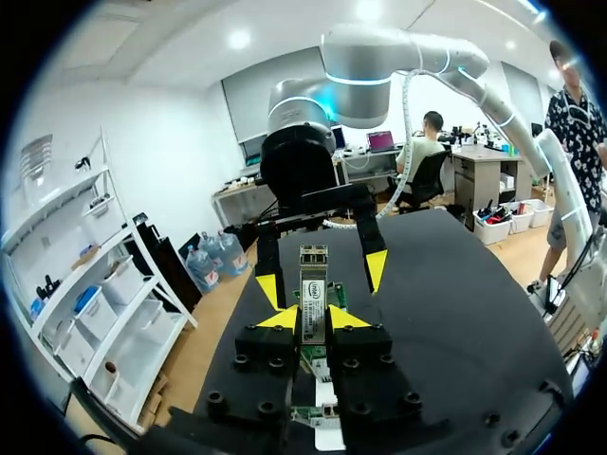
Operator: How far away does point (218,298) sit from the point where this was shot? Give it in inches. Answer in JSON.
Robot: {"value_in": 65.8}
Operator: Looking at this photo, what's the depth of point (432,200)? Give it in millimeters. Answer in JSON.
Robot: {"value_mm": 2217}
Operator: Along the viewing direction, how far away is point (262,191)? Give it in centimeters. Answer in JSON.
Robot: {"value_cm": 318.3}
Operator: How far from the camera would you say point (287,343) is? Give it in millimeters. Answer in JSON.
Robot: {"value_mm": 71}
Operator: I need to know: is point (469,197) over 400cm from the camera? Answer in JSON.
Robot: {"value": false}
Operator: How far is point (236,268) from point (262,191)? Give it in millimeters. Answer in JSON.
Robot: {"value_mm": 1630}
